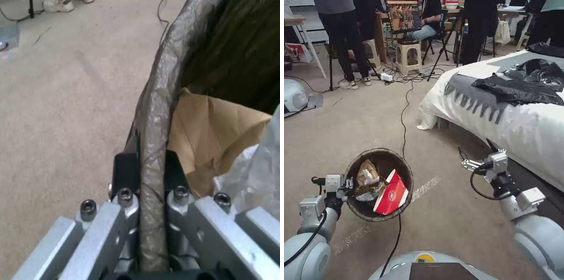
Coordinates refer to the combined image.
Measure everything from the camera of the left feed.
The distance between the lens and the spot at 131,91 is 88.9 cm.
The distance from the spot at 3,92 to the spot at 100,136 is 58.8 cm.
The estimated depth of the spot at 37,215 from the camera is 56.5 cm.
